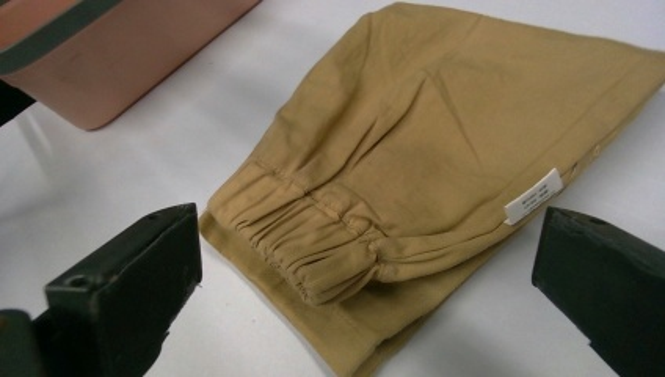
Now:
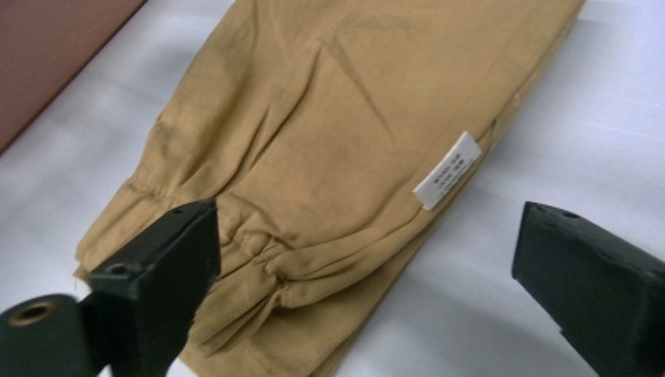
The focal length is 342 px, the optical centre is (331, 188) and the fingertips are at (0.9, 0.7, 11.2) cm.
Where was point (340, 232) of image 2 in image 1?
[430, 230]
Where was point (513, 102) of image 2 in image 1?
[593, 152]
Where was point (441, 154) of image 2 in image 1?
[529, 182]
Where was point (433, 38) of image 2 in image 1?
[524, 86]
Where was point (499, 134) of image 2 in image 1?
[576, 175]
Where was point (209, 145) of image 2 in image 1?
[321, 141]
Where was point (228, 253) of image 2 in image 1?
[337, 230]
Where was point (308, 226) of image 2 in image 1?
[404, 221]
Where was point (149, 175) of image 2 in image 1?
[273, 157]
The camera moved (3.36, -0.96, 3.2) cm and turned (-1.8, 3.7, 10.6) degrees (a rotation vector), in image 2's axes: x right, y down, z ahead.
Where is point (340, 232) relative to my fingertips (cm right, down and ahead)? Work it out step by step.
In image 1: (430, 230)
Lens distortion: small
With the camera's turn undone = (430, 230) rotated by (1.8, -3.7, -10.6) degrees = (411, 202)
Disparity in x = 411 - 340 = 71 px
Pixels from centre = 411 - 331 = 80 px
Depth = (focal length * move right - pixels from centre * move ahead) / disparity = (342 * 3.36 - 80 * 3.2) / 71 = (1149.12 - 256) / 71 = 893.12 / 71 = 12.6 cm
Right of the camera = (x - centre x) * depth / focal length = (340 - 331) * 12.6 / 342 = 0.3 cm
Down from the camera = (y - centre y) * depth / focal length = (232 - 188) * 12.6 / 342 = 1.6 cm
Offset = (right, down, depth) - fingertips = (0.3, 1.6, 12.6) - (0.9, 0.7, 11.2) = (-0.6, 0.9, 1.4) cm
Between the fingers? maybe
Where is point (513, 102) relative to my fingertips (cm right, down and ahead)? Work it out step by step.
In image 1: (593, 152)
Lens distortion: small
With the camera's turn undone = (593, 152) rotated by (1.8, -3.7, -10.6) degrees = (550, 99)
Disparity in x = 550 - 513 = 37 px
Pixels from centre = 550 - 331 = 219 px
Depth = (focal length * move right - pixels from centre * move ahead) / disparity = (342 * 3.36 - 219 * 3.2) / 37 = (1149.12 - 700.8) / 37 = 448.32 / 37 = 12.1 cm
Right of the camera = (x - centre x) * depth / focal length = (513 - 331) * 12.1 / 342 = 6.4 cm
Down from the camera = (y - centre y) * depth / focal length = (102 - 188) * 12.1 / 342 = -3.0 cm
Offset = (right, down, depth) - fingertips = (6.4, -3.0, 12.1) - (0.9, 0.7, 11.2) = (5.5, -3.7, 0.9) cm
Between the fingers? no
